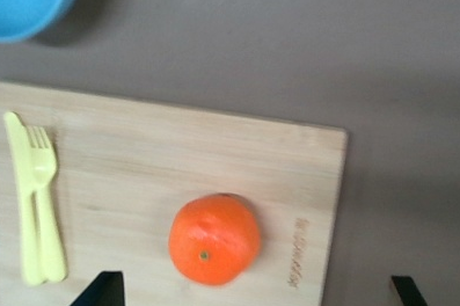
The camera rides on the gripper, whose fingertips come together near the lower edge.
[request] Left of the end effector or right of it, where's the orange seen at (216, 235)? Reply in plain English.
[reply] Pretty sure it's left.
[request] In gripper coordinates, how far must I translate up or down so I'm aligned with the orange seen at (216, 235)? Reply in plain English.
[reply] It's 39 millimeters down.
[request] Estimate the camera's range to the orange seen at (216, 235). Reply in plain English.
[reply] Looks like 358 millimeters.
